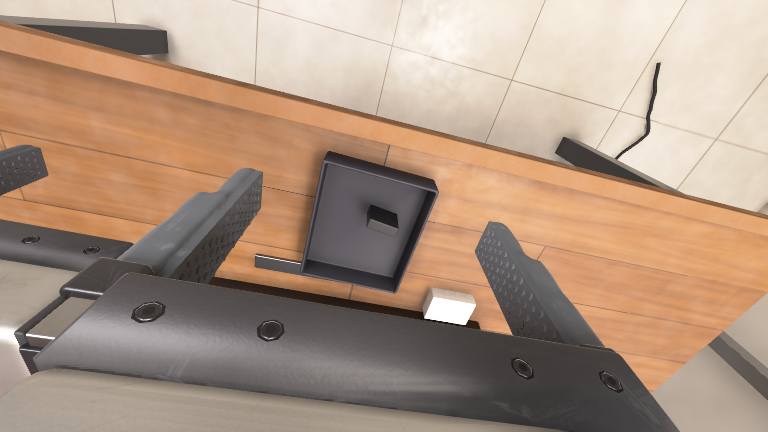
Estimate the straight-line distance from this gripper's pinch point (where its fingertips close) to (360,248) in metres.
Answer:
0.419

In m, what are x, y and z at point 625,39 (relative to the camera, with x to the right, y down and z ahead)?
(0.831, -0.607, 1.057)

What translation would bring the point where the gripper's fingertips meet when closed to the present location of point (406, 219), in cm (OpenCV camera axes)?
(4.3, 0.7, 38.4)

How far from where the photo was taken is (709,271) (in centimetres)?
61.2

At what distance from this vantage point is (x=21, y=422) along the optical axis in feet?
0.120

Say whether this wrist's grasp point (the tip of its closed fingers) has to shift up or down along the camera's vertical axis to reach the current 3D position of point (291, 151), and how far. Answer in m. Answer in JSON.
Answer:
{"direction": "up", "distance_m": 0.099}

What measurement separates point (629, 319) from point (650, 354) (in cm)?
15.8

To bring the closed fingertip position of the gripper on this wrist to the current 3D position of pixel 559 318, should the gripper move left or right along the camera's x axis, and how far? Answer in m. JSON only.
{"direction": "right", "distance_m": 0.061}

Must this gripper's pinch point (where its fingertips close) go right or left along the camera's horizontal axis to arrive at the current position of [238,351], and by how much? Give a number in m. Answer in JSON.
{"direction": "left", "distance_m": 0.021}

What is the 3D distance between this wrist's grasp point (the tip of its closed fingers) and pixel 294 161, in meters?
0.371

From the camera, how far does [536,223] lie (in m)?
0.550

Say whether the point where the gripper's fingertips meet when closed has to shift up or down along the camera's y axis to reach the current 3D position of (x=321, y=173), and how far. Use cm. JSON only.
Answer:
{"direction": "up", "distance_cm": 6.1}

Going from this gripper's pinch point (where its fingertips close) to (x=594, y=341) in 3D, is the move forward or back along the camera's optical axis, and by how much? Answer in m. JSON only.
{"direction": "back", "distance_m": 0.058}

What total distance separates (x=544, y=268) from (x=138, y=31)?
1.243m

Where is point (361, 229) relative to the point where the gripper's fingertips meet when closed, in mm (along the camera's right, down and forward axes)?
(-36, 25, 392)

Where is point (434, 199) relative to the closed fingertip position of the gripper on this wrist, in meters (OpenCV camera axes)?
(0.081, -0.025, 0.320)

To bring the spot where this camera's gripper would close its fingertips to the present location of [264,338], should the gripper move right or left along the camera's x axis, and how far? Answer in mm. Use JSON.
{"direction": "left", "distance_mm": 18}

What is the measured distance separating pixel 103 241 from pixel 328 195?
391 mm

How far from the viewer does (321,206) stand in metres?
0.521

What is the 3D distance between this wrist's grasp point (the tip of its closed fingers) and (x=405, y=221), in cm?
38.8
